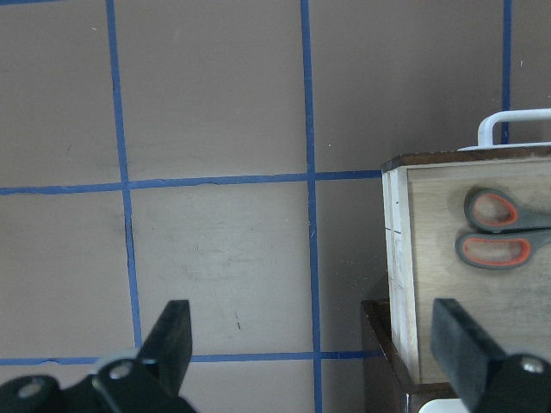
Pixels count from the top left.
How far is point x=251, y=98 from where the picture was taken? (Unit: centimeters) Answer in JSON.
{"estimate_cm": 49.7}

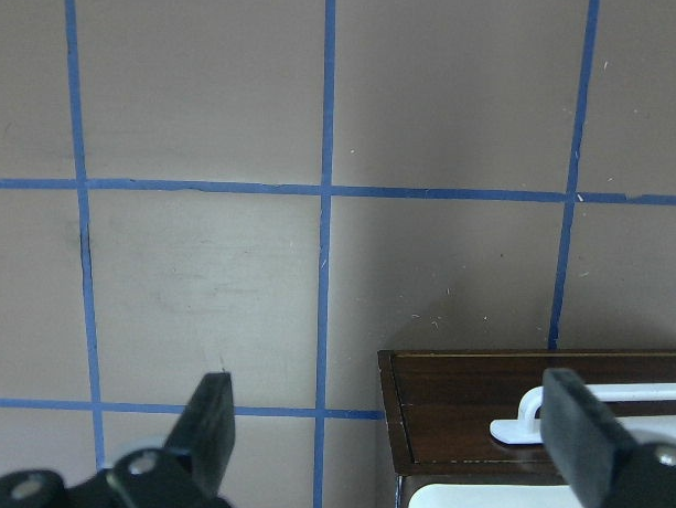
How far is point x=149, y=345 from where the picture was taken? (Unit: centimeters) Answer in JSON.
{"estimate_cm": 53.5}

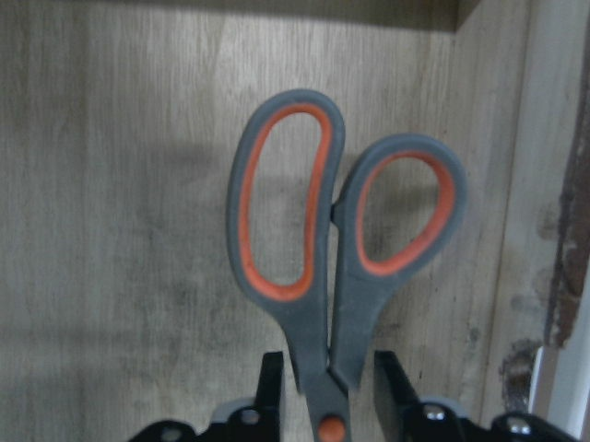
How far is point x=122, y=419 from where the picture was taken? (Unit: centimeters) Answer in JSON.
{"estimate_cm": 19.6}

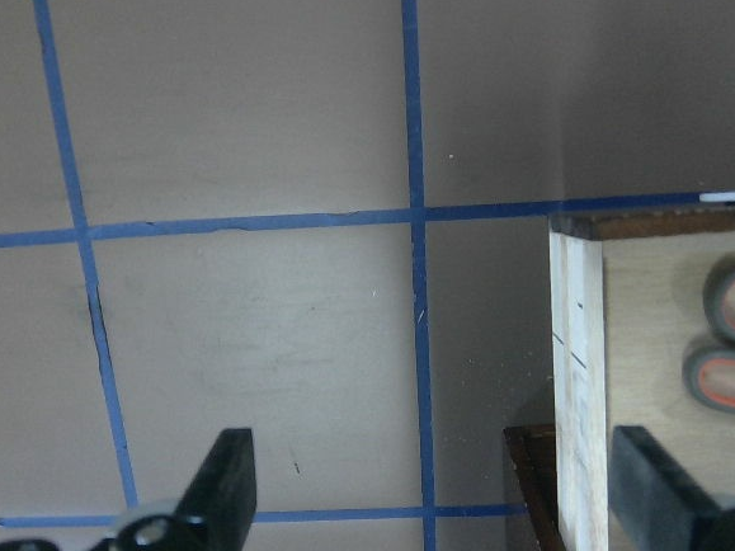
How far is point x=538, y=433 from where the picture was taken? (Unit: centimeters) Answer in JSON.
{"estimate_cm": 42.6}

